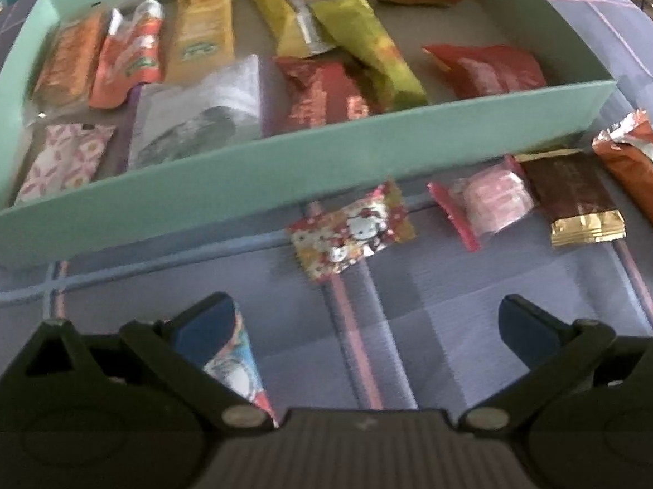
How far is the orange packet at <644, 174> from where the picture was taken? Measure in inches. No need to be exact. That's 9 in.
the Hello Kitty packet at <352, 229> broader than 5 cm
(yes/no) no
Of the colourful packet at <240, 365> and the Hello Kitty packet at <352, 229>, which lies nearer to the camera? Pretty sure it's the colourful packet.
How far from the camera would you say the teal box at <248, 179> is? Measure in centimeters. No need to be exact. About 18 cm.
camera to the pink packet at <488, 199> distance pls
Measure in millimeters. 209 mm from the camera.
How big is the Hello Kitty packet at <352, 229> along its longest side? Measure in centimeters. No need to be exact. 6 cm.
